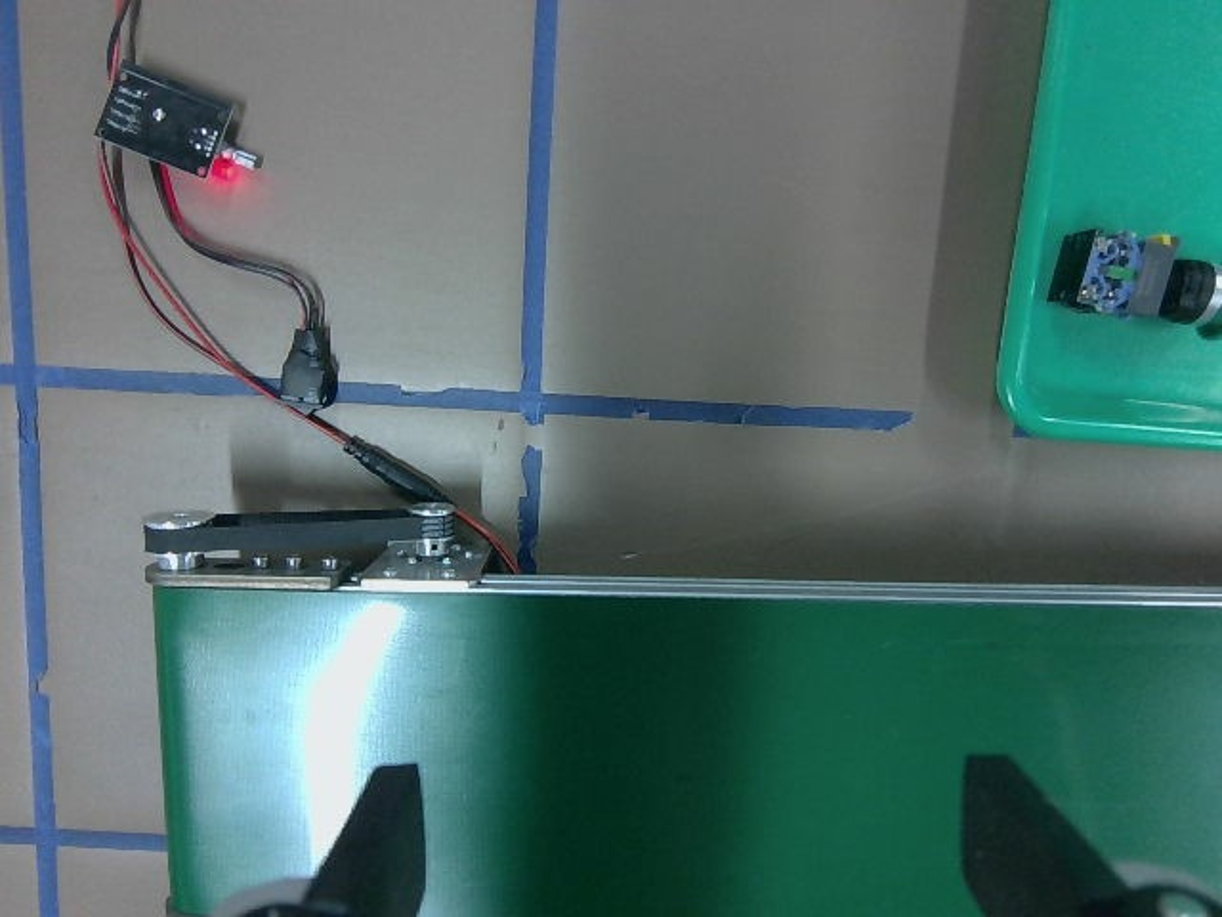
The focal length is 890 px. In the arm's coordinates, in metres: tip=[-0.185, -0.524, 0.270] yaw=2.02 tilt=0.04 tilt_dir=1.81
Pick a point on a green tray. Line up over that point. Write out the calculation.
Green tray: at (1127, 134)
Spot straight below the gripper: (622, 510)
Offset right in the picture ~ 0.241 m
Offset up in the picture ~ 0.175 m
Picture right, in the arm's axes = (cos(yaw), sin(yaw)) = (cos(2.02), sin(2.02)) = (-0.434, 0.901)
Picture up, in the arm's axes = (-sin(yaw), cos(yaw)) = (-0.901, -0.434)
Move = offset right * picture right + offset up * picture up = 0.241 * (-0.434, 0.901) + 0.175 * (-0.901, -0.434) = (-0.262, 0.141) m
Goal = tip + move = (-0.185, -0.524) + (-0.262, 0.141) = (-0.447, -0.383) m
Distance to move = sqrt((-0.262)**2 + 0.141**2) = 0.298 m
Lined up already (within 0.02 m)? 0.298 >= 0.02, so no
